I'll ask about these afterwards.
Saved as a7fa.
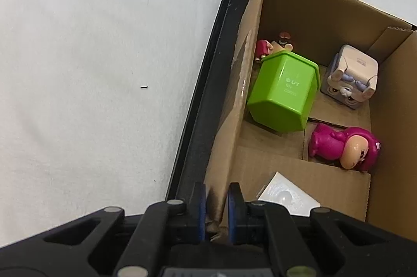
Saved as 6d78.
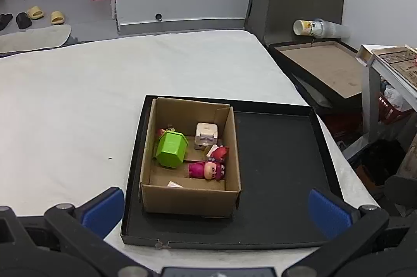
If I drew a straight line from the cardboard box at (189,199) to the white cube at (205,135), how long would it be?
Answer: 158 mm
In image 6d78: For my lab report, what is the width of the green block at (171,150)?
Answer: 54 mm
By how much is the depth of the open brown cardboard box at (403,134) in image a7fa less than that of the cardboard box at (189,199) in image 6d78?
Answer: 231 mm
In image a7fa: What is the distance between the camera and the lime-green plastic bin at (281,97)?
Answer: 213 mm
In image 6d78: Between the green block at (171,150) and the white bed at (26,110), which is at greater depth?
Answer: the white bed
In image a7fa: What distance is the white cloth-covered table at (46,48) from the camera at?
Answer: 282 mm
